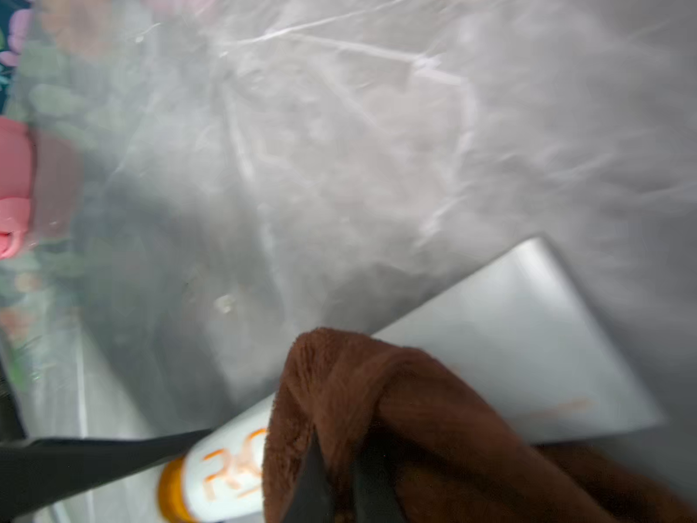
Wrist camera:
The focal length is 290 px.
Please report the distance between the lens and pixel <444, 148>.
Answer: Approximately 10.7 cm.
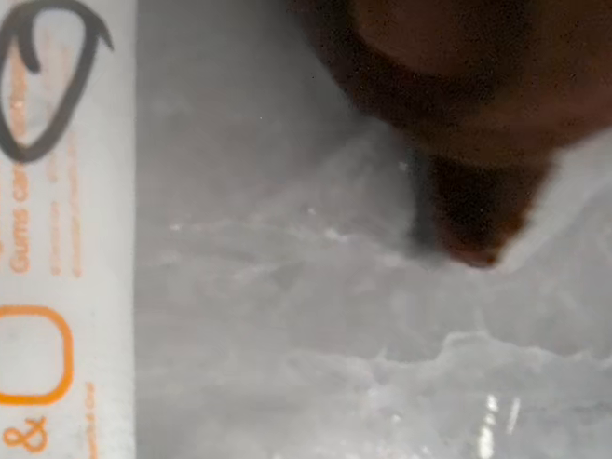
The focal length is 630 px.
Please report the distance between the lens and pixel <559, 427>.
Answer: Approximately 15.2 cm.
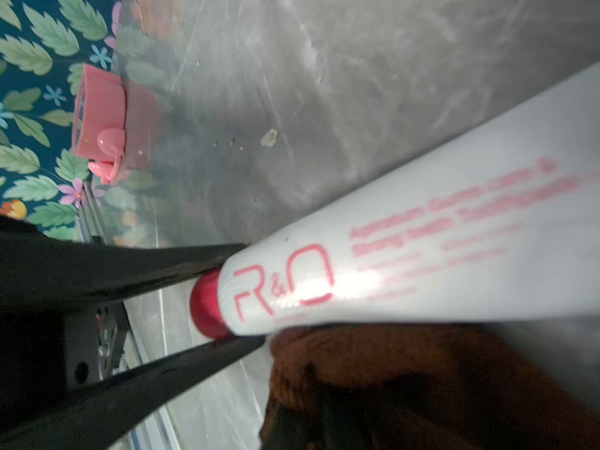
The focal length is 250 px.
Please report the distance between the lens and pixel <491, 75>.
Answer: Approximately 6.3 cm.
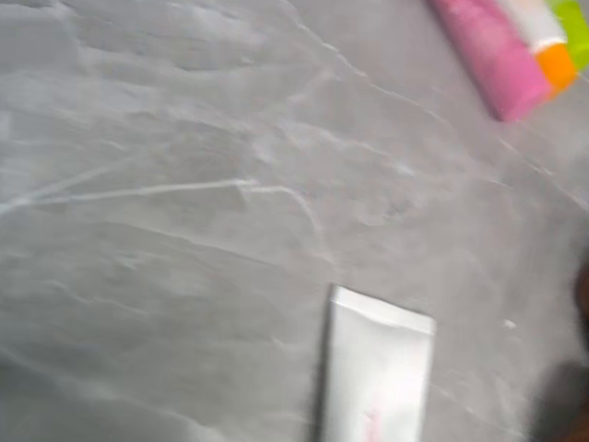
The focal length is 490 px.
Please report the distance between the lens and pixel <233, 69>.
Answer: Approximately 23.4 cm.
